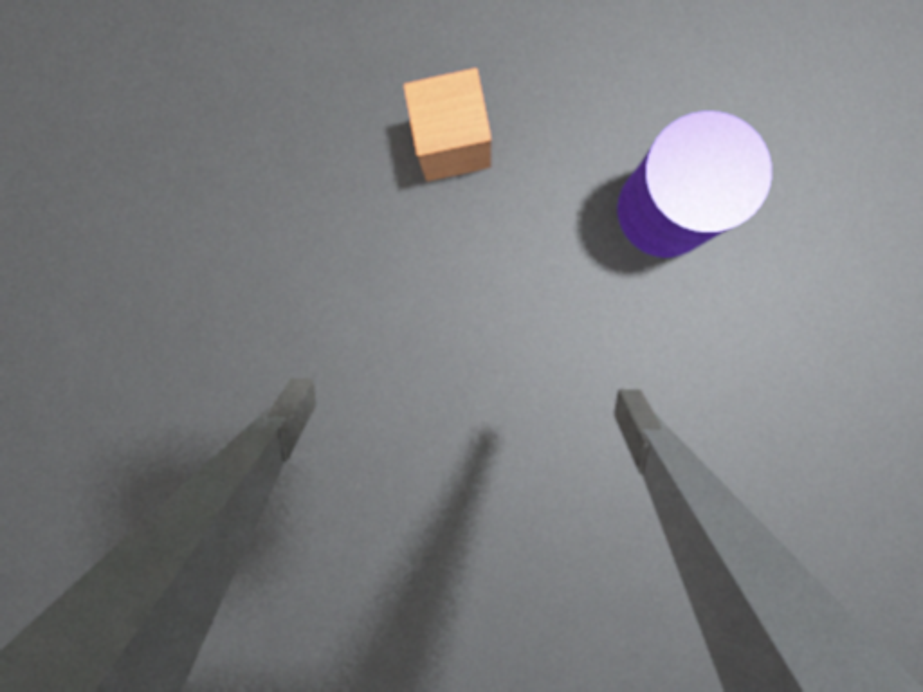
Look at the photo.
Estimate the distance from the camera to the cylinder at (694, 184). 15.8 cm.
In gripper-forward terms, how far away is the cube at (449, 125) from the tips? 8.6 cm.
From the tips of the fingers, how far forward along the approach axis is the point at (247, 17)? 13.6 cm.
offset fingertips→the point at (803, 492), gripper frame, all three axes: Right: 11.9 cm, down: 6.5 cm and forward: 4.7 cm.
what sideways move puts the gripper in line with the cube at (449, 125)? Left: 0.7 cm.
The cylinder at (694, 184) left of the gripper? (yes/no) No.
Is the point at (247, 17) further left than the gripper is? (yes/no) Yes.
